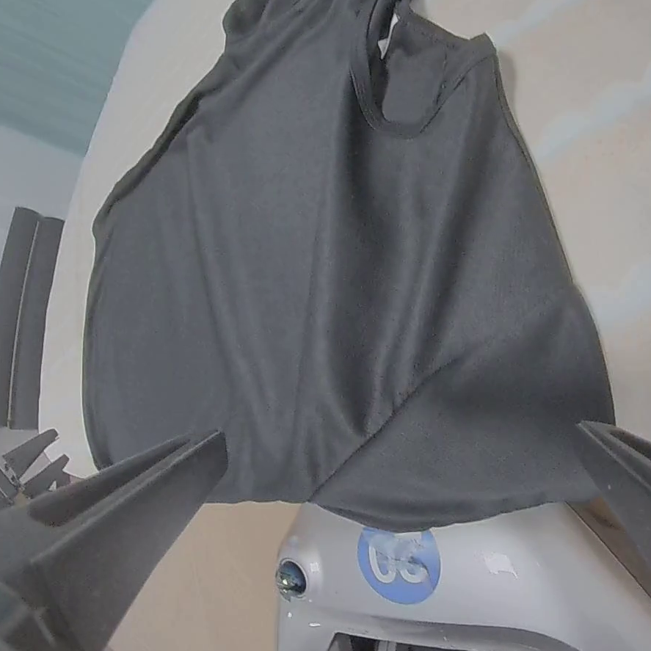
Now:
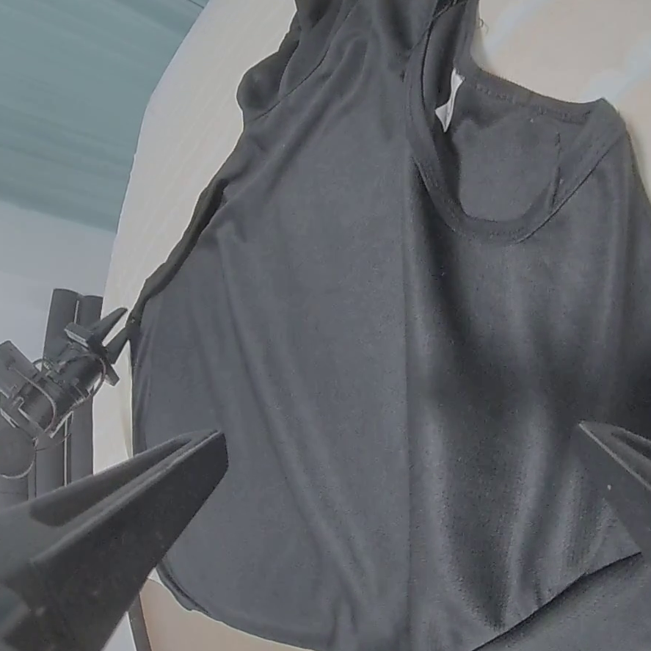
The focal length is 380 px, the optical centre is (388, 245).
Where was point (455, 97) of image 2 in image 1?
[392, 32]
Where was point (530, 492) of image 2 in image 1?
[393, 314]
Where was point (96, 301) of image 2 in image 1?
[56, 222]
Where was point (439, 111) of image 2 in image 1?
[381, 43]
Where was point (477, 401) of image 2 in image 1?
[367, 249]
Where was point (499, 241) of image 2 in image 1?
[402, 136]
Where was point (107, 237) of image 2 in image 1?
[77, 157]
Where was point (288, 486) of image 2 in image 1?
[217, 338]
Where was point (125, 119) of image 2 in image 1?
[108, 43]
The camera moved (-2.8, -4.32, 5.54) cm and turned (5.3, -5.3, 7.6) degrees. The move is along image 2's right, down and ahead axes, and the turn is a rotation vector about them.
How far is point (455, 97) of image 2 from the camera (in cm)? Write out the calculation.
Match in image 1: (392, 32)
Lens distortion: too large to triangulate
Estimated depth: about 19.4 cm
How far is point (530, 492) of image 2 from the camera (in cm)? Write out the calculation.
Match in image 1: (393, 314)
Lens distortion: too large to triangulate
Estimated depth: about 12.0 cm
